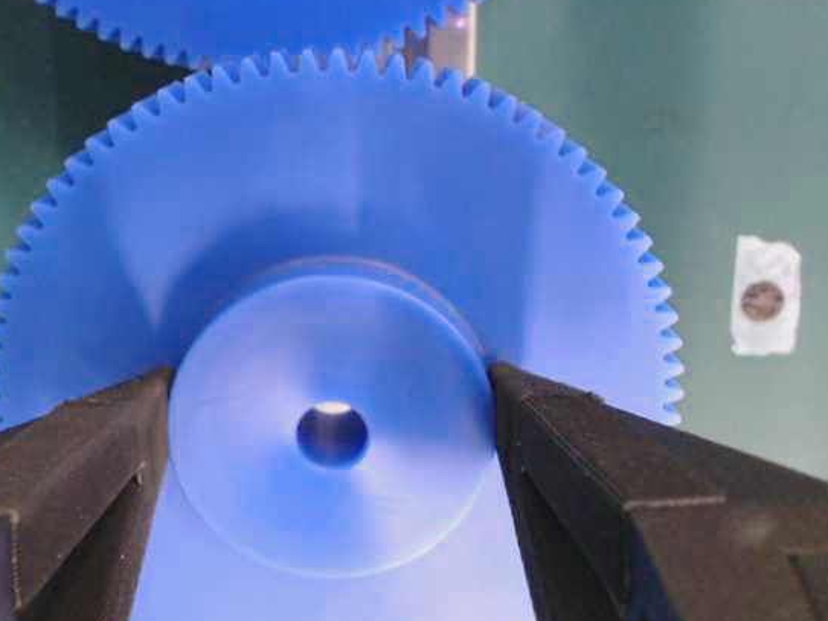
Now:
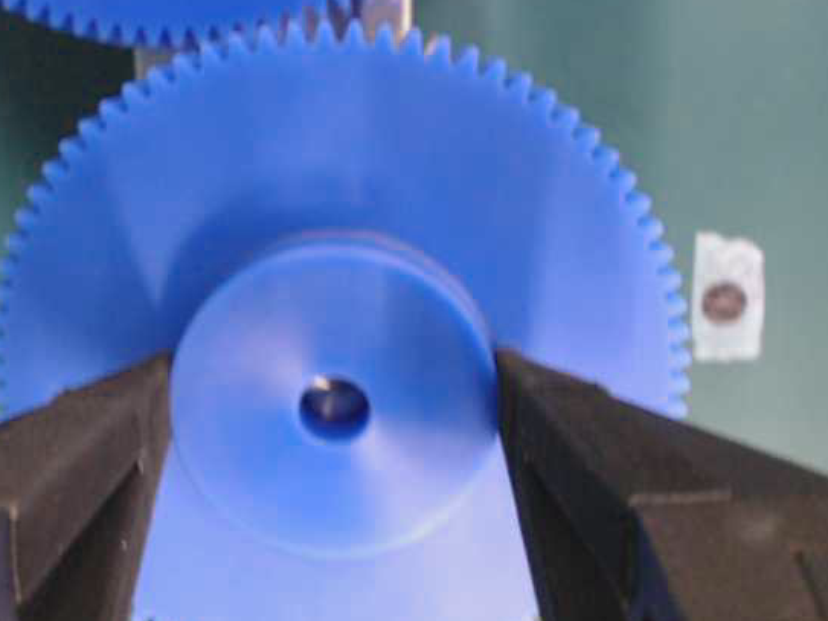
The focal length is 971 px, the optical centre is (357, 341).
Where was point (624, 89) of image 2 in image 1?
[672, 102]
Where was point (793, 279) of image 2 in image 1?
out of view
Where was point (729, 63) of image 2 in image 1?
[771, 79]
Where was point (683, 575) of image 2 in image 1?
on the gripper
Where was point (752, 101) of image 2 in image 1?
[791, 114]
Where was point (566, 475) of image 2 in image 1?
on the gripper
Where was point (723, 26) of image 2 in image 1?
[765, 45]
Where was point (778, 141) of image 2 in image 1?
[815, 151]
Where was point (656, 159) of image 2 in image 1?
[701, 167]
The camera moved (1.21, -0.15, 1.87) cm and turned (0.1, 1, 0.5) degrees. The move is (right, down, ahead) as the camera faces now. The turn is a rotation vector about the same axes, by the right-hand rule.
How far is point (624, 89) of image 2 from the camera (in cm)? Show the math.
Same point in image 1: (672, 102)
Lens distortion: small
Without the rotation = (672, 102) rotated by (-0.1, -1, -0.5) degrees = (651, 102)
Shift in x = 651 - 624 = 27 px
Pixels from centre = 651 - 357 = 294 px
Depth = (focal length * move right - pixels from centre * move ahead) / shift = (971 * 1.21 - 294 * 1.87) / 27 = (1174.91 - 549.78) / 27 = 625.13 / 27 = 23.2 cm
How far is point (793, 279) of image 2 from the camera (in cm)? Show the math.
Same point in image 1: out of view, so can't triangulate
Estimated depth ~ 23.9 cm
